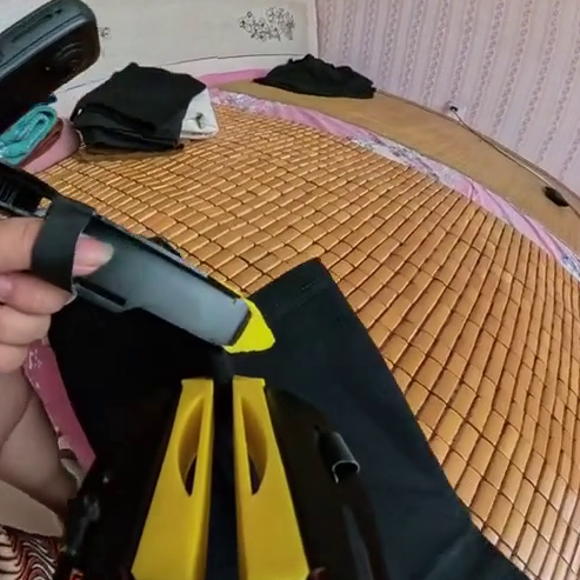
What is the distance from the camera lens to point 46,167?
2.194ft

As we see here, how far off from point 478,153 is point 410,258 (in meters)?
0.970

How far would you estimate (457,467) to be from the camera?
0.298 meters

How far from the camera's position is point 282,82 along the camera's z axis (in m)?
1.368

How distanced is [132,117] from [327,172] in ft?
1.412

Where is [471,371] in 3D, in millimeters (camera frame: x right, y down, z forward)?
(239, 90, 396)

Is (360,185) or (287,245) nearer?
(287,245)

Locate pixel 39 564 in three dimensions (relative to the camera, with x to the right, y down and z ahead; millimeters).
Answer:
(-276, 296, 208)

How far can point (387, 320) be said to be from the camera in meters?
0.433

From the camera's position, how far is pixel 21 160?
572 mm

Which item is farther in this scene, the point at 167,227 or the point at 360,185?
the point at 360,185

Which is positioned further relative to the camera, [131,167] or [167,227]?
[131,167]

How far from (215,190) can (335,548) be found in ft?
2.055

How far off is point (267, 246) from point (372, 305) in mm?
175

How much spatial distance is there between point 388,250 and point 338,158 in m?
0.365

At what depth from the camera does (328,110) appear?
1.170 metres

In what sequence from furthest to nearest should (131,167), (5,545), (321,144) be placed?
(321,144) > (131,167) > (5,545)

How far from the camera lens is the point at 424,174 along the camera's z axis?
0.848 metres

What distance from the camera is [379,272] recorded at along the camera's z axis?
507mm

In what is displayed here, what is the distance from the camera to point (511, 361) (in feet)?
1.394

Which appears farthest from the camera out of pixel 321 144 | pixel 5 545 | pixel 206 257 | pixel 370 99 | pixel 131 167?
pixel 370 99

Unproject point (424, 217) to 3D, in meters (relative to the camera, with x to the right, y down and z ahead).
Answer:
(0.273, -0.156, 0.666)

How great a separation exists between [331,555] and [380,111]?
5.054 ft
